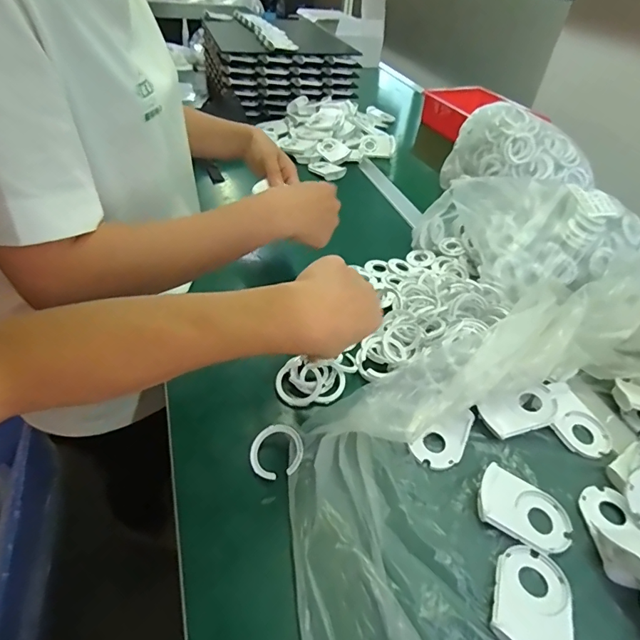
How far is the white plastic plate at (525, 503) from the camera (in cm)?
41.2
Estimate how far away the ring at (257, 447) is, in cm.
42.5
